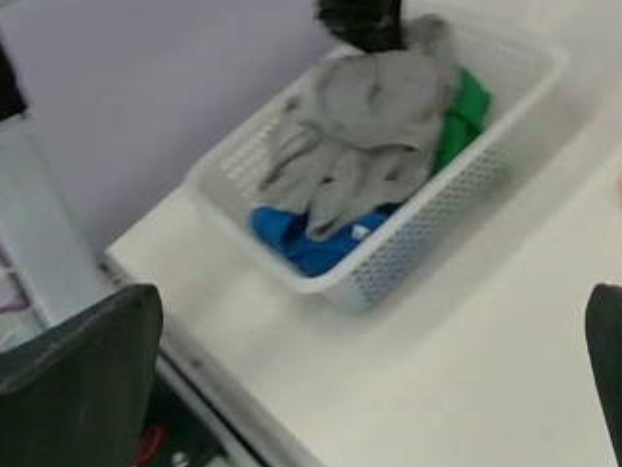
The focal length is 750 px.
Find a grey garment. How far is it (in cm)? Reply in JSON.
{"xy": [354, 139], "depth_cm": 67.0}
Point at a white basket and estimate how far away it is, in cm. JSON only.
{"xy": [515, 66], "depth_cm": 77.1}
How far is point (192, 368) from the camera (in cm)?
75.5
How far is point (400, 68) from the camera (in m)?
0.700
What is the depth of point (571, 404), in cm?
58.6
